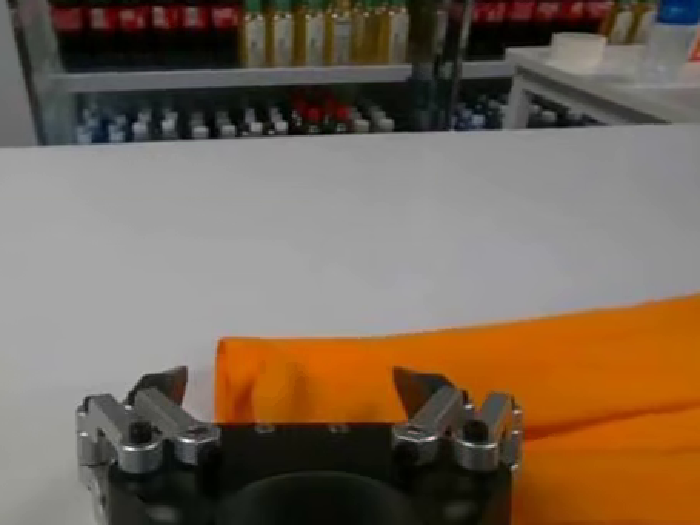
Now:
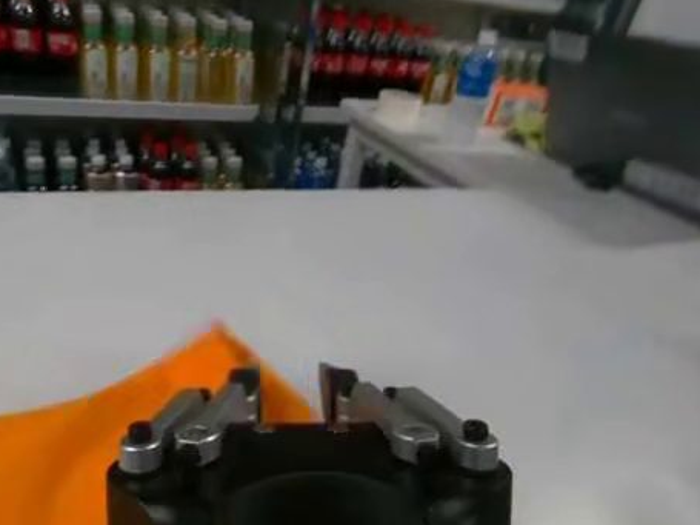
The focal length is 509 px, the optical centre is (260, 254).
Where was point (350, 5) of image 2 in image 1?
out of view
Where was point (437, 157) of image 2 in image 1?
[629, 96]
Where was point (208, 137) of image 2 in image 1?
[358, 101]
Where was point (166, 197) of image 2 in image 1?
[352, 140]
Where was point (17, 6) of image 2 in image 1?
out of view
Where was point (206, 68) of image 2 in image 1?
[361, 29]
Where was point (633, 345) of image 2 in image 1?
out of view
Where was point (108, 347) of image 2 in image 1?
[331, 257]
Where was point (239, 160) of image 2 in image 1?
[390, 122]
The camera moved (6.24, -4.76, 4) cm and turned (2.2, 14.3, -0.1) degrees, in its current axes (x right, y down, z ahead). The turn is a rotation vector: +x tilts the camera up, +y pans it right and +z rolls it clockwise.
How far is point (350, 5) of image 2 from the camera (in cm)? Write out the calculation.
Match in image 1: out of view, so can't triangulate
Depth by eye: about 152.3 cm
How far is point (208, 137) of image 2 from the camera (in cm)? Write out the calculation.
Match in image 1: (358, 101)
Lens distortion: small
Corrected for the turn = (358, 101) rotated by (-2.2, -14.3, 0.1) degrees = (230, 125)
Parallax in x = 230 - 208 = 22 px
Pixels from centre = 230 - 260 = -30 px
Depth = (focal length * move right - pixels from centre * move ahead) / parallax = (509 * 6.24 - (-30) * 4) / 22 = (3176.16 - (-120)) / 22 = 3296.16 / 22 = 149.8 cm
